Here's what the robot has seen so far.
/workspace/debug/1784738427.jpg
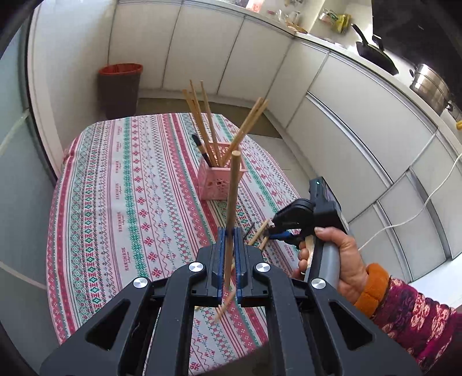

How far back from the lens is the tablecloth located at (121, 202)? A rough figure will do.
The camera is separated from the tablecloth located at (121, 202) by 12 in.
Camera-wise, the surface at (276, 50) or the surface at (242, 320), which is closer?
Weighing the surface at (276, 50) against the surface at (242, 320) for camera distance, the nearer is the surface at (242, 320).
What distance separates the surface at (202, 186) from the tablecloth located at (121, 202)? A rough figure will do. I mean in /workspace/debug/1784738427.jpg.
From the surface at (202, 186) to the tablecloth located at (121, 202) it is 7 in.
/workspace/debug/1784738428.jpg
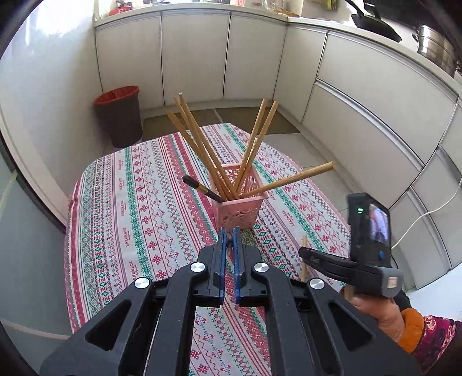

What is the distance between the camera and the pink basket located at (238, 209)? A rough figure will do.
The z-distance from the camera to the pink basket located at (238, 209) is 10 in.
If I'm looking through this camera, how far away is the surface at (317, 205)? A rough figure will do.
The camera sees the surface at (317, 205) at a depth of 15 in.
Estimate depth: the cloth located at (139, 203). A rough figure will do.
The cloth located at (139, 203) is at a depth of 13 in.
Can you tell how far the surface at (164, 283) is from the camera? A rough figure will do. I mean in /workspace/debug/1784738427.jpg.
The surface at (164, 283) is at a depth of 3 in.
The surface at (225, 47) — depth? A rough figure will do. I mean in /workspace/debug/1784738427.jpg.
The distance from the camera to the surface at (225, 47) is 35 in.
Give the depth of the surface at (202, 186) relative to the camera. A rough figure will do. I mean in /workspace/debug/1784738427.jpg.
The picture puts the surface at (202, 186) at a depth of 13 in.
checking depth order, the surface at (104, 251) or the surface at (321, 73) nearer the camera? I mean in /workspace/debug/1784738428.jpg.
Of the surface at (104, 251) and the surface at (321, 73), the shallower in depth is the surface at (104, 251).
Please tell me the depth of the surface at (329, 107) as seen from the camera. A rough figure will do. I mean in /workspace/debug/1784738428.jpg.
The distance from the camera to the surface at (329, 107) is 30 in.
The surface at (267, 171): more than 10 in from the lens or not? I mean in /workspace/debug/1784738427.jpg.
yes
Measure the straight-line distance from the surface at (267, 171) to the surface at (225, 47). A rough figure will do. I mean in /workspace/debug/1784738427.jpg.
The actual distance between the surface at (267, 171) and the surface at (225, 47) is close to 37 in.
